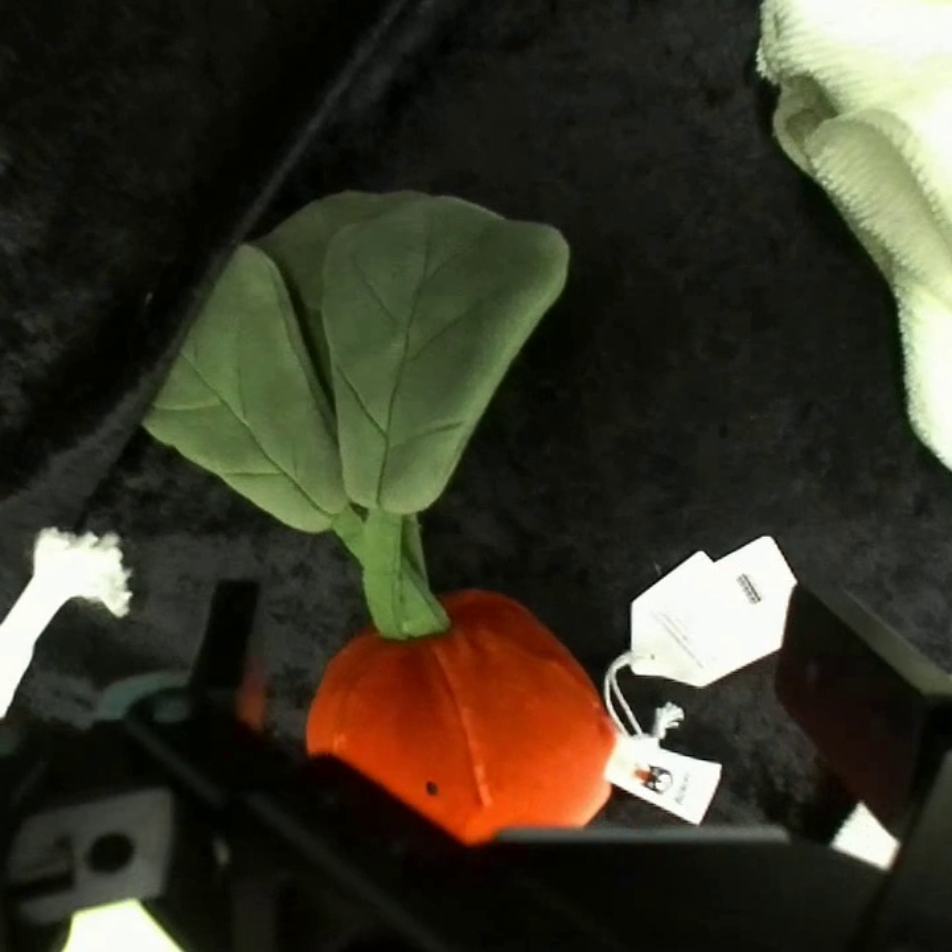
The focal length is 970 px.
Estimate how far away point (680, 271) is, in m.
0.272
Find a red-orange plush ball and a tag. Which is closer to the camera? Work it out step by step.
Red-orange plush ball: at (459, 712), depth ≈ 23.9 cm
Tag: at (659, 775), depth ≈ 30.1 cm
Compare the depths: 23.9 < 30.1
Closer: red-orange plush ball
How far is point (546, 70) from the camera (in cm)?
26.4
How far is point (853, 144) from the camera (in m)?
0.223
